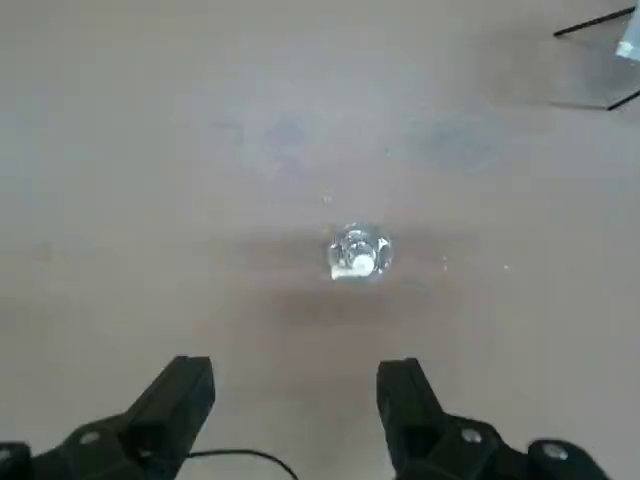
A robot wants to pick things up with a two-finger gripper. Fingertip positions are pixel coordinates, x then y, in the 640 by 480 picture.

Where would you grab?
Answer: [[347, 243], [356, 279]]

